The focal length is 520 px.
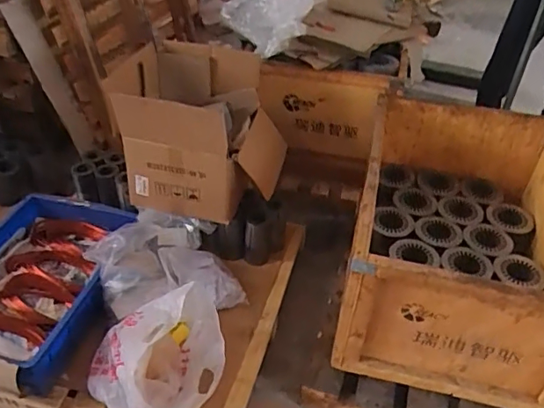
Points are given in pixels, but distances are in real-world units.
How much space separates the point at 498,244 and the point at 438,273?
2.042ft

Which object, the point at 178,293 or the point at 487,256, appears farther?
the point at 487,256

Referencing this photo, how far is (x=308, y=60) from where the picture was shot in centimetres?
191.8

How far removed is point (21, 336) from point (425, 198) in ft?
4.536

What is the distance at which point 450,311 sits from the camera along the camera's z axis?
1.229 meters

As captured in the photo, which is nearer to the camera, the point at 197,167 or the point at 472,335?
the point at 472,335

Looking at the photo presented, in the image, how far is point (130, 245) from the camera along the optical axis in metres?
1.670

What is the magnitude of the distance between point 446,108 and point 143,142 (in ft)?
3.373

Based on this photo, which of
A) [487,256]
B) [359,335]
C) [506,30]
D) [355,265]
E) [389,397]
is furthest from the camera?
[506,30]

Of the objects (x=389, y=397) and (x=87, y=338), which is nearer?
(x=389, y=397)

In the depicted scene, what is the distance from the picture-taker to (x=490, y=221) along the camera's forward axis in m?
1.803

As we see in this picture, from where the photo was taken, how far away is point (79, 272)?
5.579 feet

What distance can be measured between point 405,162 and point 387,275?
88.1cm

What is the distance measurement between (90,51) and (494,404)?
181.2 cm

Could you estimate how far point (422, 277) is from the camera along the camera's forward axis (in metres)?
1.174

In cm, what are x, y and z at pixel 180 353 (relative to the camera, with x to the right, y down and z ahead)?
(-26.2, 42.8, 146.5)

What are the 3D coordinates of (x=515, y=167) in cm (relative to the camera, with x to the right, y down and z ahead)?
(92.2, -13.6, 196.2)

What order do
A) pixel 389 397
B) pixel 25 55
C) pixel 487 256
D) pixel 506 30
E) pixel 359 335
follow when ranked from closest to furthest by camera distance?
pixel 359 335 < pixel 389 397 < pixel 487 256 < pixel 25 55 < pixel 506 30

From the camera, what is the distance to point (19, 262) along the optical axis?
1744mm

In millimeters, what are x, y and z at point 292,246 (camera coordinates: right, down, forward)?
(74, 157, 1876)

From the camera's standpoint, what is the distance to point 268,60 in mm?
1969

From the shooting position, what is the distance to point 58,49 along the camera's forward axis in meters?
2.266

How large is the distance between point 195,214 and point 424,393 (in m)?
0.921
